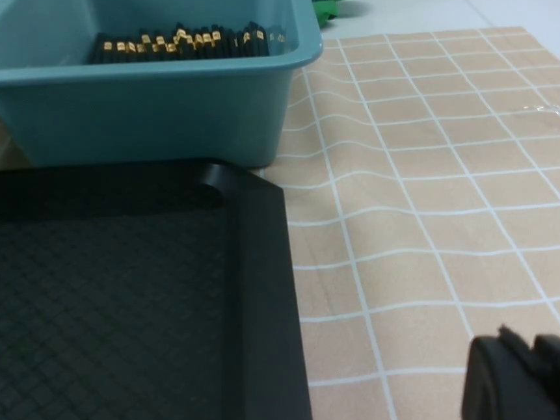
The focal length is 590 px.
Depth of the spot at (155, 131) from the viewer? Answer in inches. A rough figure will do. Close to 15 inches.
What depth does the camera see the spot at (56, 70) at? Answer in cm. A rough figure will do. Depth: 35 centimetres.
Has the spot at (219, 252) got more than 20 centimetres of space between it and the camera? yes
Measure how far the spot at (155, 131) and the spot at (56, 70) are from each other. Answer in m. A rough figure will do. approx 0.07 metres
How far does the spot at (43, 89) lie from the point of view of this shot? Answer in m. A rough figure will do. About 0.35 metres.
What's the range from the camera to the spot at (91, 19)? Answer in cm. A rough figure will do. Somewhere near 60 centimetres.
